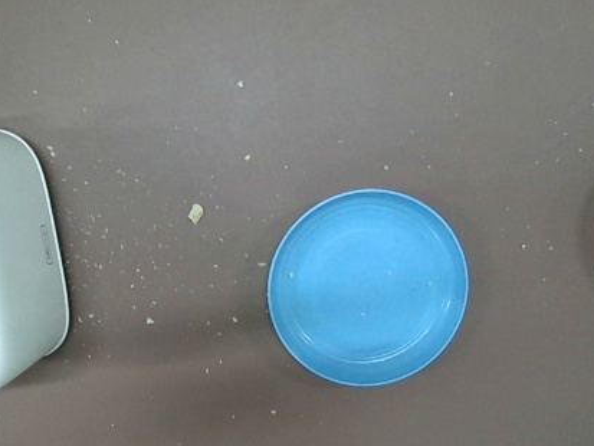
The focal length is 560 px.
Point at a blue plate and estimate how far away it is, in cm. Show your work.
Pixel: (368, 282)
Edges: (268, 287), (468, 287)
Size in the image = 468 − 268 = 200 px
Physical size ≈ 19.9 cm
Distance from the camera = focal length × physical size ÷ size in the image = 560 × 19.9 ÷ 200 = 55.7 cm
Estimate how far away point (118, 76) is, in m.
0.536
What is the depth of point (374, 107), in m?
0.539
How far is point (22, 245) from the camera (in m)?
0.477
